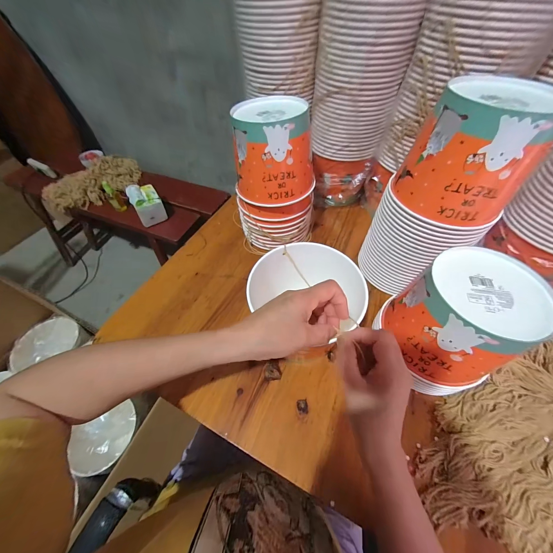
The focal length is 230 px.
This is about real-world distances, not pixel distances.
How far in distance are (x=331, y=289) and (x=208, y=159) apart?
1.048 metres

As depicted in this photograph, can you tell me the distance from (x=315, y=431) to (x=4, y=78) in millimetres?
1688

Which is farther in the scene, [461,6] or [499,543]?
[461,6]

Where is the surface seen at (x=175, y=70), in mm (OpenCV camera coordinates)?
(-382, -779, 883)

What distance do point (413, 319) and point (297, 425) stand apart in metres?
0.223

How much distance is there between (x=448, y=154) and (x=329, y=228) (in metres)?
0.312

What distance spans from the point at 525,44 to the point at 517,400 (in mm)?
476

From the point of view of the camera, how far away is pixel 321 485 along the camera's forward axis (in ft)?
0.988

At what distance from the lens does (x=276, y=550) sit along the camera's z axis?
235 mm

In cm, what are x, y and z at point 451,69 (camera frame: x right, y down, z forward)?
(26.0, -30.8, 34.6)

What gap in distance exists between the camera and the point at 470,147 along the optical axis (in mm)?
267

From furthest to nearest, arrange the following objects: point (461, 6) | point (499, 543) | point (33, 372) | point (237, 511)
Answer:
point (461, 6)
point (499, 543)
point (237, 511)
point (33, 372)

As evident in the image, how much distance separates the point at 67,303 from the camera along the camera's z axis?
123.2 centimetres

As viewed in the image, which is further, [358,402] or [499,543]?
[499,543]

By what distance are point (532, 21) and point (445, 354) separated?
0.424 m

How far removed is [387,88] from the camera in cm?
42.5

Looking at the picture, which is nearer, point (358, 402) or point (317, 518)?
point (358, 402)

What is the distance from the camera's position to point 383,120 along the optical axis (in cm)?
46.5

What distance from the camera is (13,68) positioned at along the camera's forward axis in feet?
3.199

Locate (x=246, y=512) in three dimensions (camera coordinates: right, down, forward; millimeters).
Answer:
(-32, 252, 249)

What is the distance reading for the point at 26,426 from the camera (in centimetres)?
19.0

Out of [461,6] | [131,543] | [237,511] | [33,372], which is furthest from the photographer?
[461,6]

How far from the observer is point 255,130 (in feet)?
1.178
